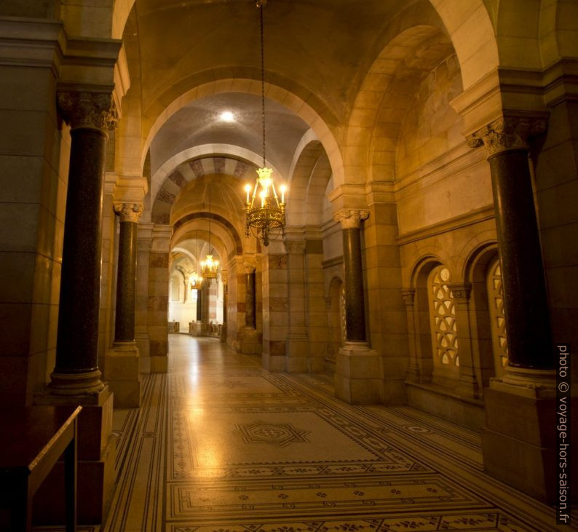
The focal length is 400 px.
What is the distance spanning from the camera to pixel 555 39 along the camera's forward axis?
12.9 ft

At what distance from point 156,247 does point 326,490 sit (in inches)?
373

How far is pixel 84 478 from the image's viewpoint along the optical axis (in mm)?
2891

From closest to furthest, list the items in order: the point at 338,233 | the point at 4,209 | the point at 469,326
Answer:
the point at 4,209
the point at 469,326
the point at 338,233

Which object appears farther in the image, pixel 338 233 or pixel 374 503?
pixel 338 233

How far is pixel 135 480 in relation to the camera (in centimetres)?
364

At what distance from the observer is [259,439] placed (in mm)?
4859

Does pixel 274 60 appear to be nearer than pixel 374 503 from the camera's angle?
No

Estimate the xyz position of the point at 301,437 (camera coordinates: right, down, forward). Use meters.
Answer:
(0.16, 2.12, 5.00)

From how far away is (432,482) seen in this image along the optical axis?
3617 millimetres

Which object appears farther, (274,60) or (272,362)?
(272,362)

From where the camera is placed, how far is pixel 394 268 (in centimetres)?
723

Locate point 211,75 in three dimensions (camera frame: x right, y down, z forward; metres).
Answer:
(-1.41, -3.47, 7.36)

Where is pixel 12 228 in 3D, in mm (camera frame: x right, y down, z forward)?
(-2036, -279, 2977)

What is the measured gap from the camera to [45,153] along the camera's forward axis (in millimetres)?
3127

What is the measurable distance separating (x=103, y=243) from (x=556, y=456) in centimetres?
650

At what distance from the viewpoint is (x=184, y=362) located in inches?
506

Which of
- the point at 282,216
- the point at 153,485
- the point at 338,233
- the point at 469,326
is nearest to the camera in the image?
the point at 153,485

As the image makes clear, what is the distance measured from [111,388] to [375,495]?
4.71 metres

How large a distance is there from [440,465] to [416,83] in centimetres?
593

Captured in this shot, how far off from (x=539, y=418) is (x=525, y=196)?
1984 millimetres

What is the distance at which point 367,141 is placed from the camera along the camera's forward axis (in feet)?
24.6

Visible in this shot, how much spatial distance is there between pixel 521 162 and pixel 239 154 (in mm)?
9074
